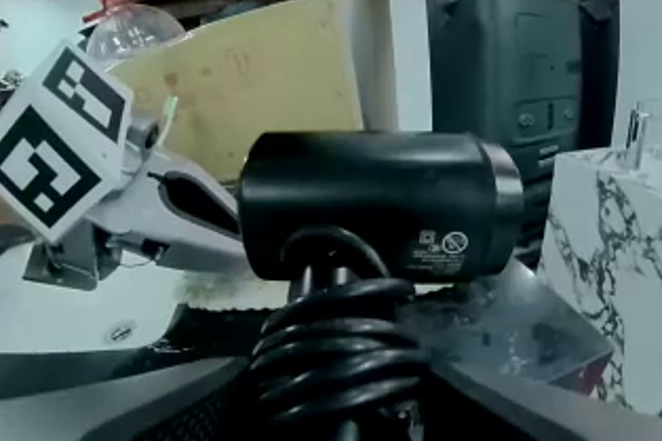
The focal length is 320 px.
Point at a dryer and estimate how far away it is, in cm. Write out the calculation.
Location: (378, 203)
Endpoints: (238, 203), (523, 210)
Span in pixels = sqrt((523 - 238)^2 + (210 - 203)^2) = 285 px
Physical span: about 11.8 cm
Distance from the camera = focal length * physical span / span in pixels = 320 * 11.8 / 285 = 13.2 cm
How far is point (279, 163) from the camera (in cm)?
12.6
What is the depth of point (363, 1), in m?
0.84
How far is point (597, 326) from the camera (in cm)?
58.1
